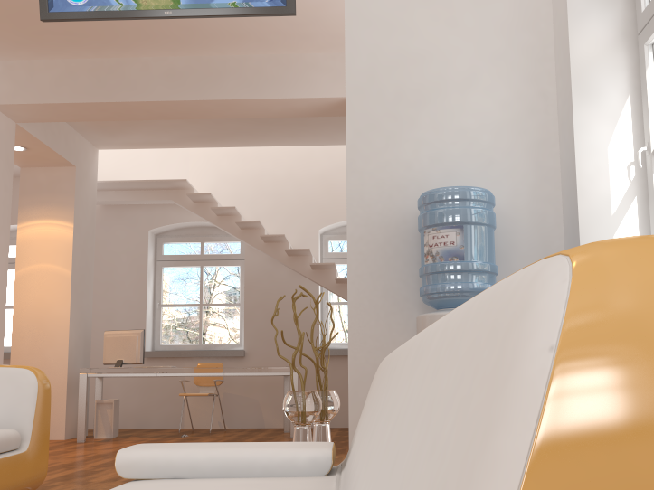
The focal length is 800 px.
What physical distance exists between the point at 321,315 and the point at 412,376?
10090 millimetres

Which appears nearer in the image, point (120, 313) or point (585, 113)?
point (585, 113)

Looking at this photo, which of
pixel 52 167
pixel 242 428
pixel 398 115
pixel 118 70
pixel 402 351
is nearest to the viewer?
pixel 402 351

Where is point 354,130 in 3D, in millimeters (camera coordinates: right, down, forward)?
(145, -608, 4275)

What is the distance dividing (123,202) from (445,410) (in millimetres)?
10276

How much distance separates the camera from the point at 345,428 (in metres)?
10.2

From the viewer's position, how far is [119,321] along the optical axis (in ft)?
35.0

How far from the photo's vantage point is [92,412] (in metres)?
10.5

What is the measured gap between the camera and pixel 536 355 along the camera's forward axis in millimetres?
314

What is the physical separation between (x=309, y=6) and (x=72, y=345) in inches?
188

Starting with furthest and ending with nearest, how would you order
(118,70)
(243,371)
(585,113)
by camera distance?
(243,371), (118,70), (585,113)

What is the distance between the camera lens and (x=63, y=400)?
28.2 feet

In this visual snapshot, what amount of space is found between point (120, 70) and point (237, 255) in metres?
4.40

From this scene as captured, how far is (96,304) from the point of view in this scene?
10722mm

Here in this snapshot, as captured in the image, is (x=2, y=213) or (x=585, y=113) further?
(x=2, y=213)

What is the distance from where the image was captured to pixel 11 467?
9.00 feet

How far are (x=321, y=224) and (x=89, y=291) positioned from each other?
3.12 m

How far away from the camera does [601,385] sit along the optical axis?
0.98 feet

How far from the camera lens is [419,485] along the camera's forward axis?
479 millimetres

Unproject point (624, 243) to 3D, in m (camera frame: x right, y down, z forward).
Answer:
(0.13, 0.00, 0.35)

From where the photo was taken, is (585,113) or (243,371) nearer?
(585,113)

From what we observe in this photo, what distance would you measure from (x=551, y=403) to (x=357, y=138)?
13.2 feet

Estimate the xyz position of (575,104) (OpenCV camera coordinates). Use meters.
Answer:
(1.22, -0.69, 3.92)
